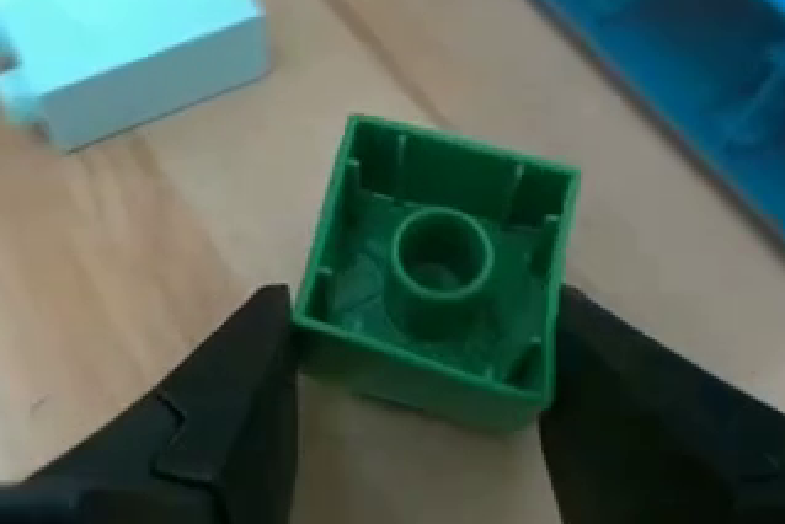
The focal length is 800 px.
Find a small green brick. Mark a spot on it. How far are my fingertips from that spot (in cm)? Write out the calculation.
Where the fingertips would meet: pixel (423, 332), depth: about 11.0 cm
Small green brick: pixel (434, 266), depth: about 11.3 cm
Forward = object depth - fingertip depth = 11.3 - 11.0 = 0.3 cm
Right of the fingertips: about 0.2 cm
Down from the fingertips: about -0.9 cm
Distance = sqrt(forward^2 + right^2 + down^2) = sqrt(0.3^2 + 0.2^2 + (-0.9)^2) = 1.0 cm
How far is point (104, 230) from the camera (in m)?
0.126
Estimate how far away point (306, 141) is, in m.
0.138
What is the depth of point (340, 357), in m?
0.101
